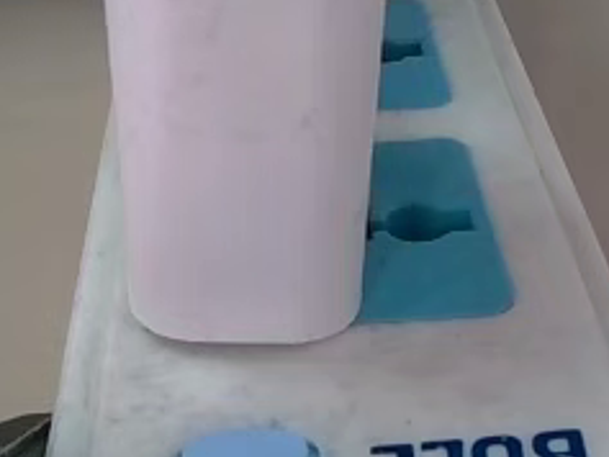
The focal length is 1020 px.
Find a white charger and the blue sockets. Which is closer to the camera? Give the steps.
White charger: at (240, 47), depth ≈ 7.8 cm
Blue sockets: at (440, 229), depth ≈ 10.8 cm
Compare the depths: 7.8 < 10.8
Closer to the camera: white charger
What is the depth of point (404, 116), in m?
0.124
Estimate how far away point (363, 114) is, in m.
0.084
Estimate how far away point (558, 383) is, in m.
0.088
